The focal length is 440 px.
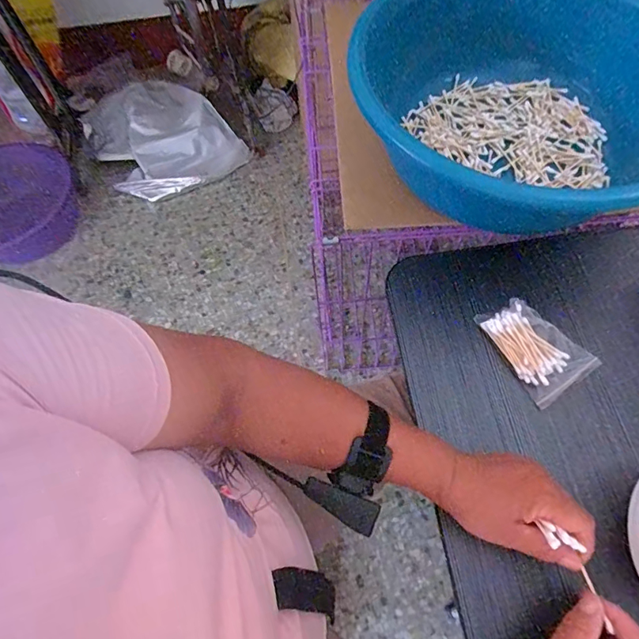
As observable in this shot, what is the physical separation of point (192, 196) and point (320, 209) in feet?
1.130

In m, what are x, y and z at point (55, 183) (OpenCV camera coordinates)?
(-0.717, -0.371, 1.198)

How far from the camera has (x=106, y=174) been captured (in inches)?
47.43

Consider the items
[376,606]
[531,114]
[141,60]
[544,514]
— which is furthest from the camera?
[141,60]

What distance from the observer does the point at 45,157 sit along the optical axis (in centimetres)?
117.8

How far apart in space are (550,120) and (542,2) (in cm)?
14.2

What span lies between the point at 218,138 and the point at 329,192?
337 mm

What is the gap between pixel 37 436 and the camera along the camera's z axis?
18.3cm

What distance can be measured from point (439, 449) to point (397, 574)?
563mm

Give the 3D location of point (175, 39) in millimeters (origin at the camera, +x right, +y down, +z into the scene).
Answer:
(-363, -707, 1115)

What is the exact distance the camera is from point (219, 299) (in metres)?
1.081

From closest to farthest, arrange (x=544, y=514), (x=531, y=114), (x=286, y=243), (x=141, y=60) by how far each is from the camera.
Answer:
(x=544, y=514) → (x=531, y=114) → (x=286, y=243) → (x=141, y=60)

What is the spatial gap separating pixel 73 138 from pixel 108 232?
283 mm

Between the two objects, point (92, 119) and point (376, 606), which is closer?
point (376, 606)

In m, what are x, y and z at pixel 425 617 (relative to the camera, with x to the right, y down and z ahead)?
(0.191, 0.534, 0.791)

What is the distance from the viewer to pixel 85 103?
3.834 ft

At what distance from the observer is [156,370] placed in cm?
26.8

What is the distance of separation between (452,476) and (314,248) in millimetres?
810

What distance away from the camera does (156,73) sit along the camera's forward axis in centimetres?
133.0

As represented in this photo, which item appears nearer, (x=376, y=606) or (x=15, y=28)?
(x=376, y=606)

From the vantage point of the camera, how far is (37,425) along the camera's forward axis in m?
0.183

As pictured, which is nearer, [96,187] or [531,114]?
[531,114]

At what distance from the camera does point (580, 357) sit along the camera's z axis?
0.454 meters
